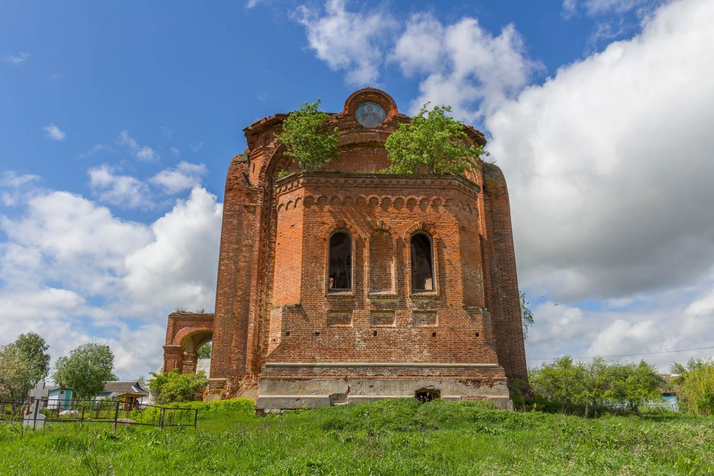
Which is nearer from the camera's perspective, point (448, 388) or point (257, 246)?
point (448, 388)

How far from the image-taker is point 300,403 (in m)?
13.6

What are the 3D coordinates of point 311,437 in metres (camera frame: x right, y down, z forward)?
(-0.84, 3.66, 9.13)

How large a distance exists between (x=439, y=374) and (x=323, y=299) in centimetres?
403

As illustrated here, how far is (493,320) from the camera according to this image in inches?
757

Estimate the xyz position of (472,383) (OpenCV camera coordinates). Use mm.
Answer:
(3322, 4170, 14320)

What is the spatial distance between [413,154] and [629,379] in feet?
96.2

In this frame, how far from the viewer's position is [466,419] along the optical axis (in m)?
11.3

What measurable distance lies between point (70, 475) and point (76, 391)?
36.1m

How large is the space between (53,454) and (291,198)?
10.6m

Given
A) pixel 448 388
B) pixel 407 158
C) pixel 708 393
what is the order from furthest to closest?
pixel 708 393, pixel 407 158, pixel 448 388

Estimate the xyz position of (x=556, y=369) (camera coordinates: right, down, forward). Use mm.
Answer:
(15095, 9975, 37719)

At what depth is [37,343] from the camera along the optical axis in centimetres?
5178

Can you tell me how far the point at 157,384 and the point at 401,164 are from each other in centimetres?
1291

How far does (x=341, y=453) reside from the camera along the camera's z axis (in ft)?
24.1

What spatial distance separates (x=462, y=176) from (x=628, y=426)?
9082mm

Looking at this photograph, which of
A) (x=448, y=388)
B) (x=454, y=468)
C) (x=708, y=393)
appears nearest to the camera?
(x=454, y=468)

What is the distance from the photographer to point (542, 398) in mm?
18016

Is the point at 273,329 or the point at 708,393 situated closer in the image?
the point at 273,329

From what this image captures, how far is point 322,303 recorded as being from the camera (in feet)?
49.0

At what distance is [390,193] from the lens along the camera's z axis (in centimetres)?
1627

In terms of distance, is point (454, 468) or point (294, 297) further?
point (294, 297)

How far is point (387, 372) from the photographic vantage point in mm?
14234
